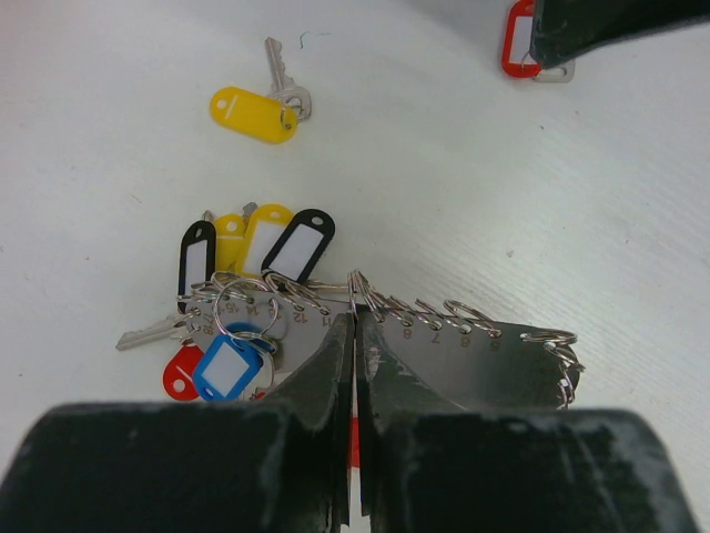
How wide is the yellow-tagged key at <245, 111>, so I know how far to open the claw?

0.021 meters

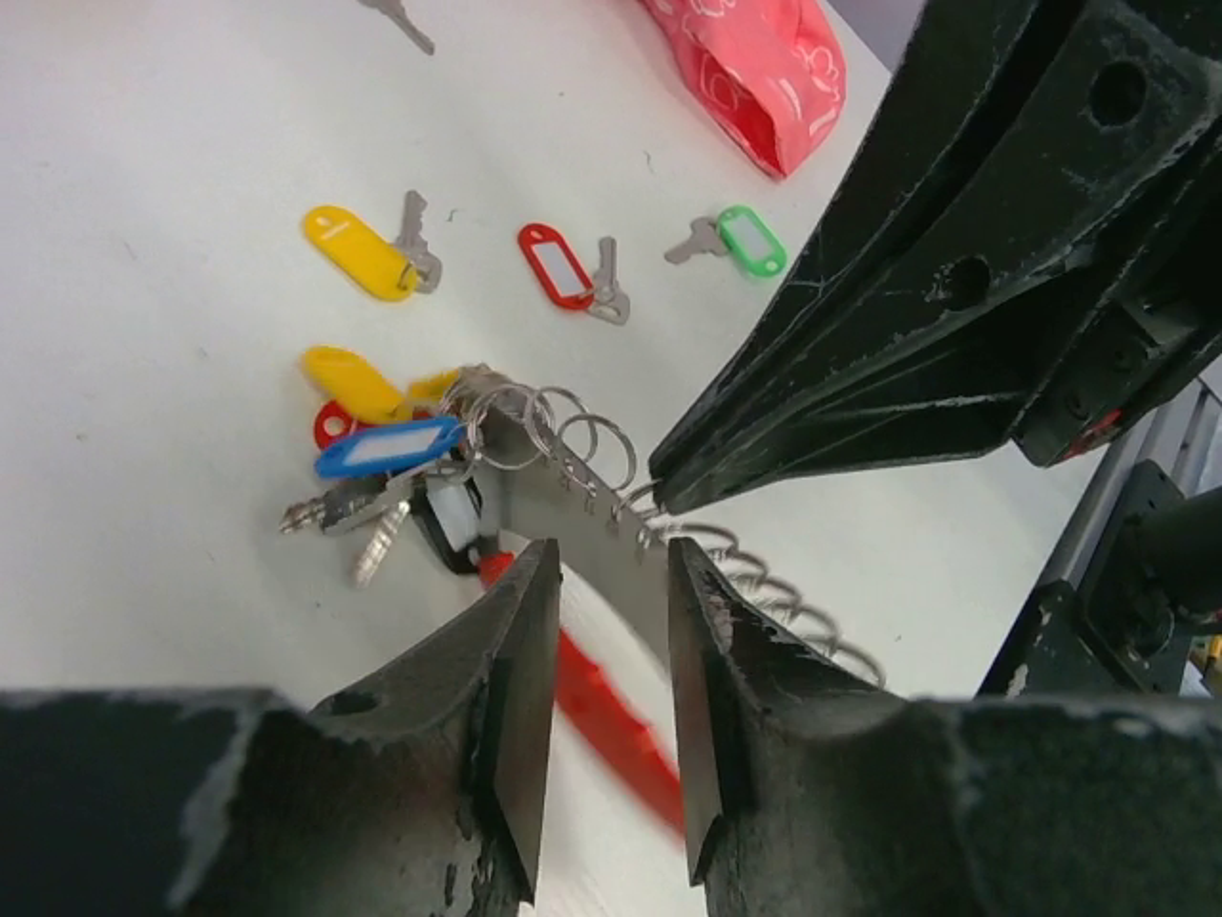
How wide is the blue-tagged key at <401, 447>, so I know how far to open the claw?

0.013 meters

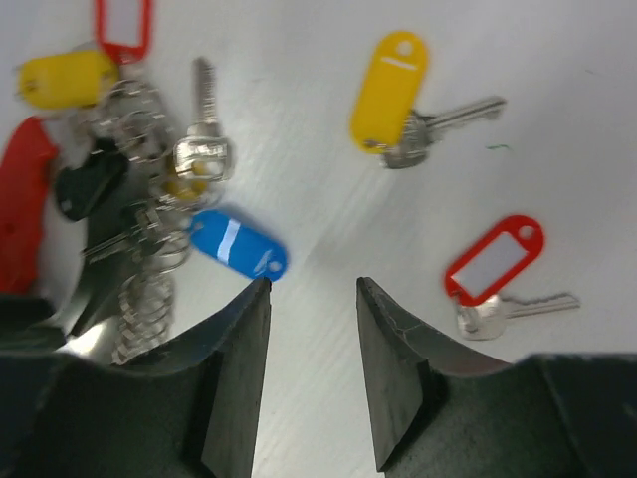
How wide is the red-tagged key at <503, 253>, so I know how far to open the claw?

0.022 meters

